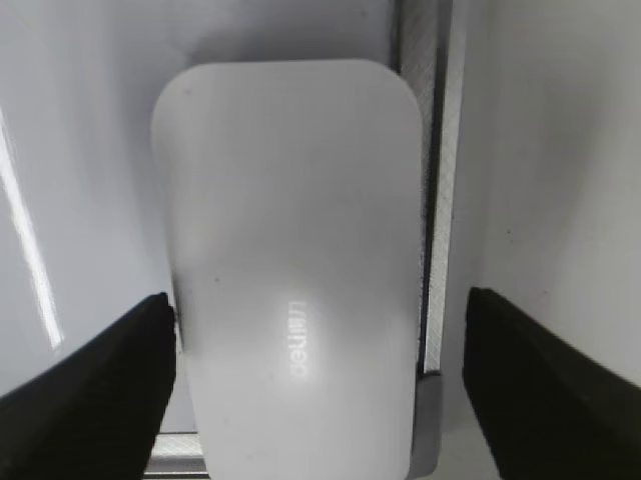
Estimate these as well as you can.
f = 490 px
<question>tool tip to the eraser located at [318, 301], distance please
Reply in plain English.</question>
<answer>The Euclidean distance from the gripper fingertips to the eraser located at [318, 301] is 0.006 metres.</answer>
